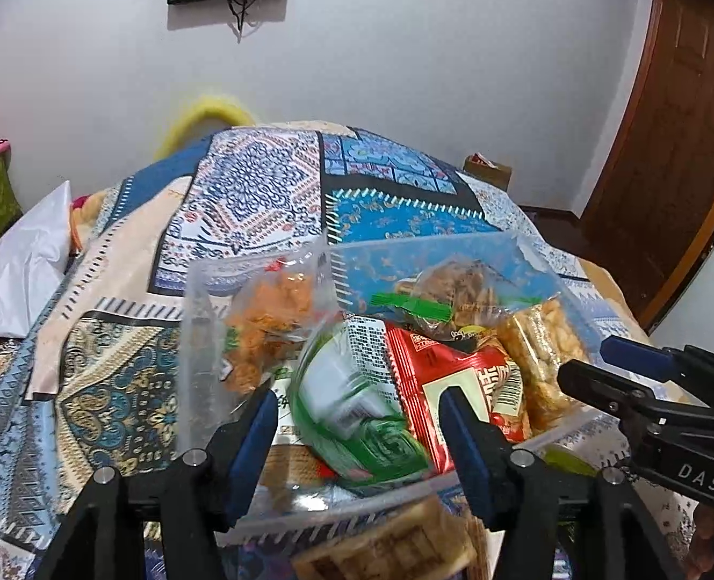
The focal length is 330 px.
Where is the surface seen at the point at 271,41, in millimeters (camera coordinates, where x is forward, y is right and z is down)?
(881, -296, -869)

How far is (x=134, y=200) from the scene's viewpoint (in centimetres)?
42.6

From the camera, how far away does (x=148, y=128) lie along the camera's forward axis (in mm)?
944

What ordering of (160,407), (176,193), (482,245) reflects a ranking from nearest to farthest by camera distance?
(160,407), (482,245), (176,193)

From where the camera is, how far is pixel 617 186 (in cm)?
144.5

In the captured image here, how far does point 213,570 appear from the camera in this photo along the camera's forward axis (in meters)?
0.039

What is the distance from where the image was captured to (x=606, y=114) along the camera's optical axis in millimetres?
1340

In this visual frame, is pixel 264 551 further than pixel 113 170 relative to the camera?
No

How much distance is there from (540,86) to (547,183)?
622 millimetres

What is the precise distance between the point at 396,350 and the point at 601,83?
206.4 cm

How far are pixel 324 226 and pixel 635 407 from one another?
302mm

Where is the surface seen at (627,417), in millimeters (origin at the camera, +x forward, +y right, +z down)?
(92, 109, 49)

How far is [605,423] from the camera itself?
0.203 meters

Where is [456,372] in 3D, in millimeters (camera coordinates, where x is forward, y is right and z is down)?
(162, 52, 43)

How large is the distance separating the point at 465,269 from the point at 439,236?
3.1cm

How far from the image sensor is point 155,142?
0.993 metres

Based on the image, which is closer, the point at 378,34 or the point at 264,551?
the point at 264,551

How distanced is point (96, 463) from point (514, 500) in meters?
0.242

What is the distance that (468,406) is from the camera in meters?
0.098

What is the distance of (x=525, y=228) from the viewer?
18.01 inches

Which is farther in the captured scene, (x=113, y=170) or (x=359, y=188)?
(x=113, y=170)

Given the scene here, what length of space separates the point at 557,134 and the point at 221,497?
1968mm

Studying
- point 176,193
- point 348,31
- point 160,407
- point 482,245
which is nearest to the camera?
point 160,407
